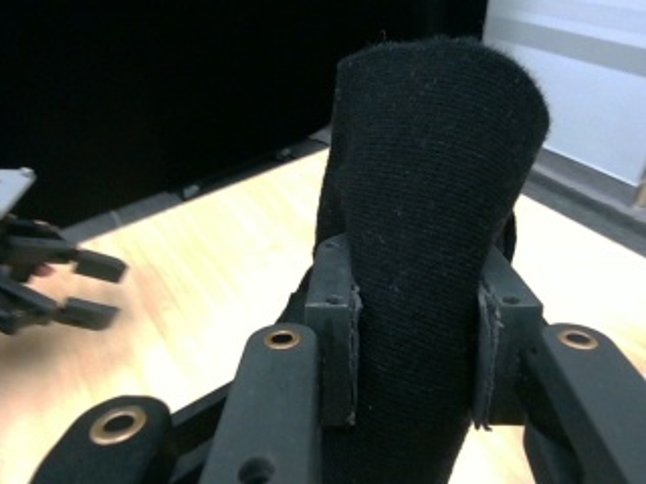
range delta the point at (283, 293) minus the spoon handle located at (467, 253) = not in view
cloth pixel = (433, 202)
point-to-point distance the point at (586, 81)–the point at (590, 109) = 9.1 centimetres
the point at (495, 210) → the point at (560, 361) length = 2.9 centimetres
